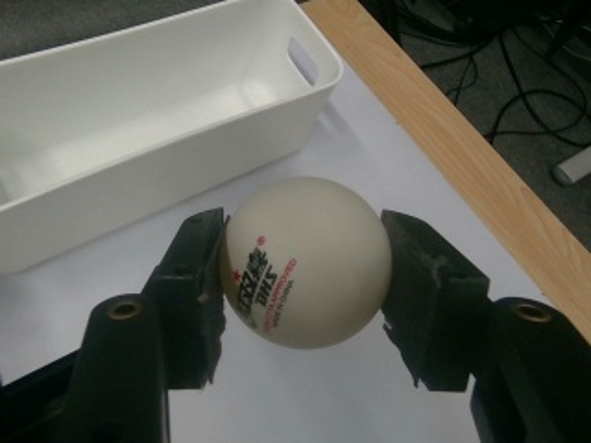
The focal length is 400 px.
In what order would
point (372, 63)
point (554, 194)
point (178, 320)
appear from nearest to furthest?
point (178, 320) → point (372, 63) → point (554, 194)

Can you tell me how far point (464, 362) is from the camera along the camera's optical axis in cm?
7.8

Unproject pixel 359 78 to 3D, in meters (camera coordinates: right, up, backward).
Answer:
(0.065, 0.148, -0.421)

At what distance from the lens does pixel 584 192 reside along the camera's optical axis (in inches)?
52.13

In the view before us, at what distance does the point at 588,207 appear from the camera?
1.30 m

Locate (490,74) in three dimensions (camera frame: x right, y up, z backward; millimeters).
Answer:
(678, 515, -1460)

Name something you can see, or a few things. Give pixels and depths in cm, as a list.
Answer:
- white table tennis ball (305, 264): 8.1 cm
- bin (102, 194): 23.4 cm

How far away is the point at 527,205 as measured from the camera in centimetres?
43.0

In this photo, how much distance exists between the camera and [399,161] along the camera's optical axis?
38.9 cm

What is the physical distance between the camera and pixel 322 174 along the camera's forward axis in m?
0.36

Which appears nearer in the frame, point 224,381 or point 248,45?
point 224,381

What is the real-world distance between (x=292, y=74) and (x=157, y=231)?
0.556 feet

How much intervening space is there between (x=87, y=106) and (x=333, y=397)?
27.9 cm

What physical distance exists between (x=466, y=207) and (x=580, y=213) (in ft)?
3.75

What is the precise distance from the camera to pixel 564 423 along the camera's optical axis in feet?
0.16

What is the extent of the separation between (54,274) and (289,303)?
0.844ft

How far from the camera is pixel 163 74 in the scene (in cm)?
30.9

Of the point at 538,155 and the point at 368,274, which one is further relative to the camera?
the point at 538,155
